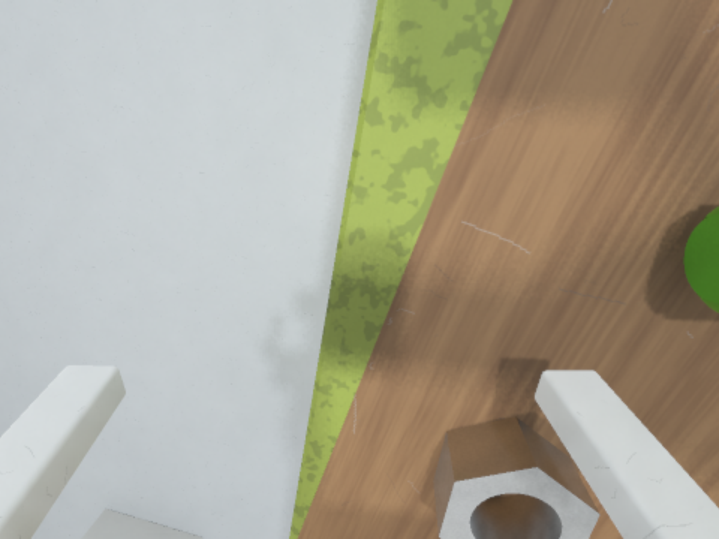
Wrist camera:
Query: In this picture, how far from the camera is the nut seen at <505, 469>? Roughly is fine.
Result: 11 cm
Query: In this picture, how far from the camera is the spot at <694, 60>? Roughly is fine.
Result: 9 cm
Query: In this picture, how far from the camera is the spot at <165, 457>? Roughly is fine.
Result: 107 cm
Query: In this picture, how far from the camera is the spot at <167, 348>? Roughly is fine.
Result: 95 cm
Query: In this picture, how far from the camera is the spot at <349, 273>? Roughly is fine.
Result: 12 cm
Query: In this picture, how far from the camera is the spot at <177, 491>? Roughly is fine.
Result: 111 cm
